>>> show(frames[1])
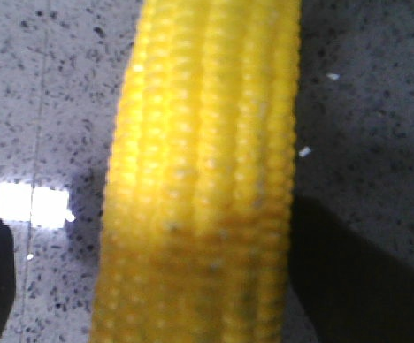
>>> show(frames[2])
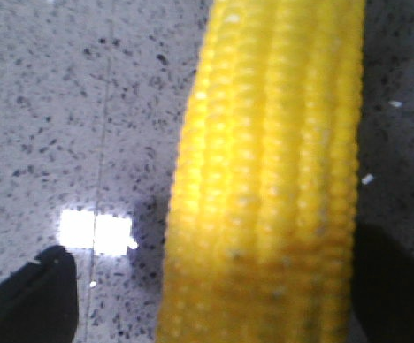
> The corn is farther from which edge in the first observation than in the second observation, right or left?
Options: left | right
right
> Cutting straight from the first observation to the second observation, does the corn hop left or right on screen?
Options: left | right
right
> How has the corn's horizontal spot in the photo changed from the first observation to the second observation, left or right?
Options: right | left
right
